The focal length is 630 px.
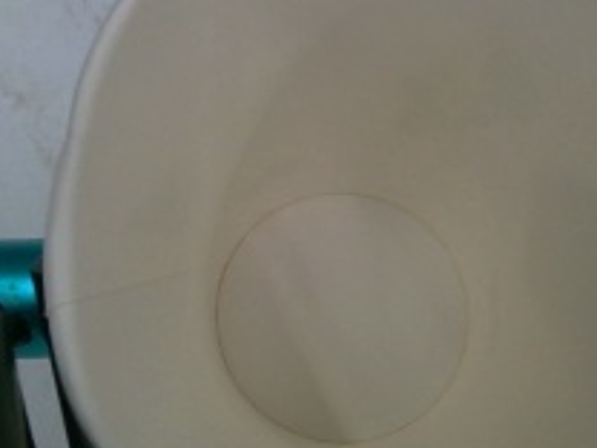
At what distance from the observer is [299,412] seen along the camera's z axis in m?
0.10

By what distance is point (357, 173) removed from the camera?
10.9 cm

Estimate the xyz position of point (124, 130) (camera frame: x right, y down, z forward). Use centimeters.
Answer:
(-2.1, -1.1, 7.7)

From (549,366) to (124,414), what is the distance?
58 mm

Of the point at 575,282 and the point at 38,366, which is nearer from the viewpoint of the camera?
the point at 575,282

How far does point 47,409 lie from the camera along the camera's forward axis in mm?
119

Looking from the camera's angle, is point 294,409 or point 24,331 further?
point 294,409

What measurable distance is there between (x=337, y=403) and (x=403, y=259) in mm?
28

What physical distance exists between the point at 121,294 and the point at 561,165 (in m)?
0.06

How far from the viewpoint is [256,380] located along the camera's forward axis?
105mm

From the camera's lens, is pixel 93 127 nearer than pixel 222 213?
Yes

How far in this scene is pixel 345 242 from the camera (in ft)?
0.37

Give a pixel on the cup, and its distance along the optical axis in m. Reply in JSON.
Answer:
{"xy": [394, 245], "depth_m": 0.114}

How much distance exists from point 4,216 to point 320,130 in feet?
0.27

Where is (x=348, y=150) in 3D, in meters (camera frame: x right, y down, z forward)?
(0.008, -0.012, 0.102)

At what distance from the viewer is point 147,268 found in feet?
0.27

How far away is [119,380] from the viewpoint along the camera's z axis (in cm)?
7.1

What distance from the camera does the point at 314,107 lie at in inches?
3.75
